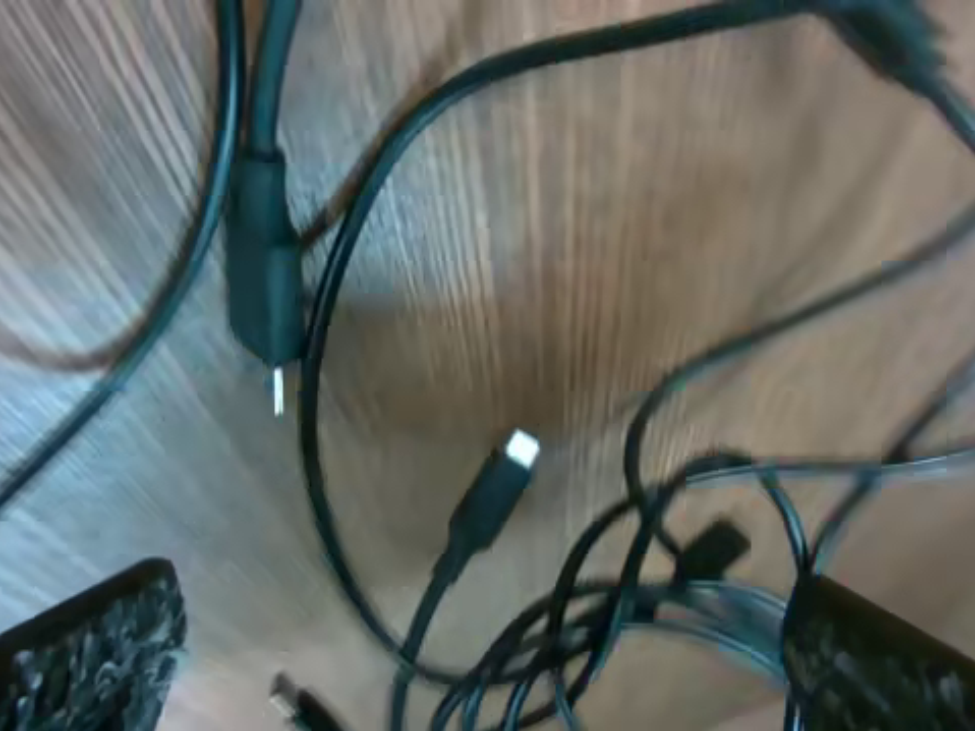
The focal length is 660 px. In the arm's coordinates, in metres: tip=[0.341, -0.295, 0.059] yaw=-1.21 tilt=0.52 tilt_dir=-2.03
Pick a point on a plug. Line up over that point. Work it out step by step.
Plug: at (261, 265)
Where the gripper would land: (370, 302)
Error right in the image ≈ -0.018 m
Error up in the image ≈ 0.020 m
Image right, in the arm's axes = (cos(yaw), sin(yaw)) = (cos(-1.21), sin(-1.21)) = (0.353, -0.936)
Image up, in the arm's axes = (-sin(yaw), cos(yaw)) = (0.936, 0.353)
Move = error right × image right + error up × image up = -0.018 × (0.353, -0.936) + 0.020 × (0.936, 0.353) = (0.012, 0.024) m
Goal = tip + move = (0.341, -0.295) + (0.012, 0.024) = (0.353, -0.271) m
Length of the move = √(0.012² + 0.024²) = 0.027 m
Lined up before the move (within 0.02 m)? 0.027 ≥ 0.02, so no
